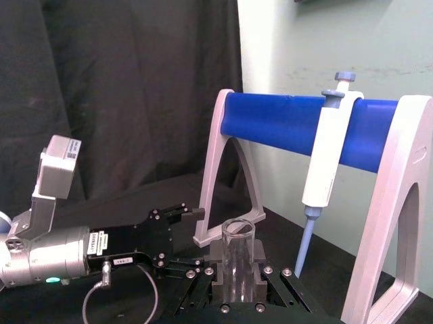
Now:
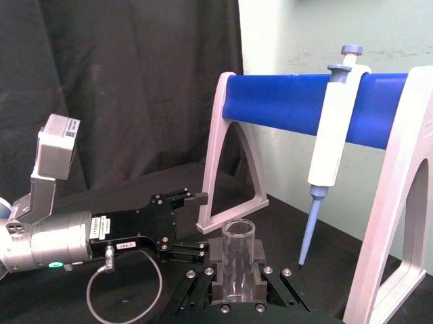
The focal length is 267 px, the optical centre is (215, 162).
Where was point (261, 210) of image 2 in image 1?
[258, 223]
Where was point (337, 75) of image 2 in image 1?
[331, 100]
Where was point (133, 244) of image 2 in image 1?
[130, 259]
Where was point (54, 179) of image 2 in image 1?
[54, 198]
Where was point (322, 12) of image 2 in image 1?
[320, 29]
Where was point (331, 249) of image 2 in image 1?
[326, 265]
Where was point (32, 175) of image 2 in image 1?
[33, 195]
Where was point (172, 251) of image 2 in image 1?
[168, 267]
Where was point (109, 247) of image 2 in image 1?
[106, 263]
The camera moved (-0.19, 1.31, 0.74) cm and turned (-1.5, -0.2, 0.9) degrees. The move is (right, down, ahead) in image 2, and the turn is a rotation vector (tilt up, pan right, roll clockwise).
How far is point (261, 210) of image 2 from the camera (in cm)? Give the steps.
Match in image 1: (258, 223)
Lens distortion: small
Corrected for the turn = (258, 223) rotated by (1.5, 0.2, -0.9) degrees = (260, 215)
Disparity in y = 215 − 210 = 5 px, too small to triangulate
Depth ≈ 56.1 cm
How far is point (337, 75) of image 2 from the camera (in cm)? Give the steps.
Match in image 1: (331, 100)
Lens distortion: small
Corrected for the turn = (331, 100) rotated by (1.5, 0.2, -0.9) degrees = (332, 91)
Disparity in y = 91 − 75 = 16 px
Pixels from centre = 91 − 162 = -71 px
Depth = (focal length × move down − pixels from centre × move ahead) / disparity = (267 × 1.31 − (-71) × 0.74) / 16 = (349.77 − (-52.54)) / 16 = 402.31 / 16 = 25.1 cm
